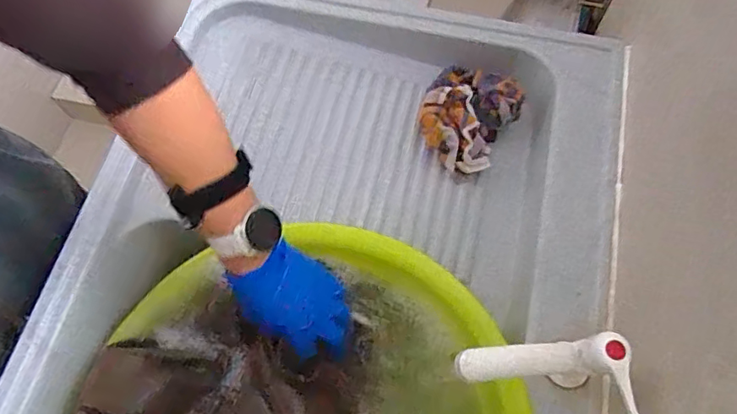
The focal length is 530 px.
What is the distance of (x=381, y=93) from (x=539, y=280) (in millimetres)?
295

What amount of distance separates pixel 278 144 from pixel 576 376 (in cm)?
42.4

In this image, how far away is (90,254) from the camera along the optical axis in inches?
22.08

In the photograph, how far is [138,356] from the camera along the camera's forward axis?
529 millimetres

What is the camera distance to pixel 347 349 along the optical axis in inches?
21.97

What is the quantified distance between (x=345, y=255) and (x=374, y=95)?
0.215 meters

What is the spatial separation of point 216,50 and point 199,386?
0.407 meters

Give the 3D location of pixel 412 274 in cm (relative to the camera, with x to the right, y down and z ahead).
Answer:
(4.7, 7.1, 55.6)

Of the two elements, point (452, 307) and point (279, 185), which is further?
point (279, 185)

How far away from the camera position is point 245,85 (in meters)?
0.671

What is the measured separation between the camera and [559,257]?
1.829ft

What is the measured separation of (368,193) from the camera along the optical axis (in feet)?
2.111

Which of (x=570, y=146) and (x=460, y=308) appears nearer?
(x=460, y=308)

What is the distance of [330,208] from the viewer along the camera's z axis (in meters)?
0.641

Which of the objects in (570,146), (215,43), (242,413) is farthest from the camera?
(215,43)

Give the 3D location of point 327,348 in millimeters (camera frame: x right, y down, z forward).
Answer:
(-43, 150, 557)

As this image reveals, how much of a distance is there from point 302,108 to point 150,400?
1.231 feet

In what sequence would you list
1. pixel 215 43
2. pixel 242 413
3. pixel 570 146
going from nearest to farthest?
pixel 242 413
pixel 570 146
pixel 215 43

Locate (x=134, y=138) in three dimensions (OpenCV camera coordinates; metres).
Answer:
(-0.179, -0.052, 0.403)

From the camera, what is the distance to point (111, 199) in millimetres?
571

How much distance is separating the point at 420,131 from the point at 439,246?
14.1cm

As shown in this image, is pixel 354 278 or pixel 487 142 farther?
pixel 487 142

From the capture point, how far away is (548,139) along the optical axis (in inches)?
24.37
